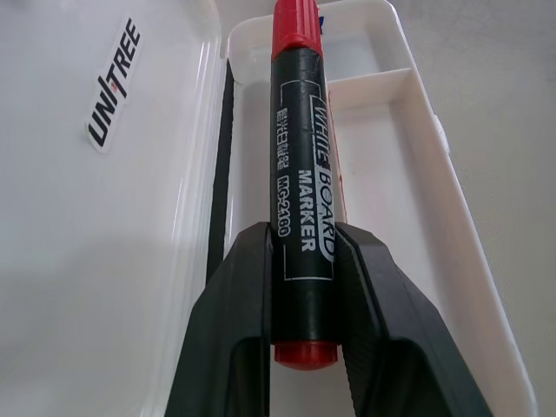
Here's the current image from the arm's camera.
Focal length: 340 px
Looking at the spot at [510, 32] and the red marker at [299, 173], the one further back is the spot at [510, 32].
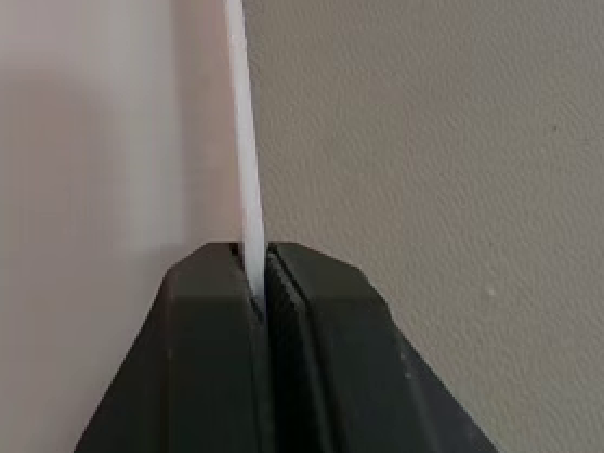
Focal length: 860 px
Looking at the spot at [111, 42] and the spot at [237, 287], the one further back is the spot at [111, 42].
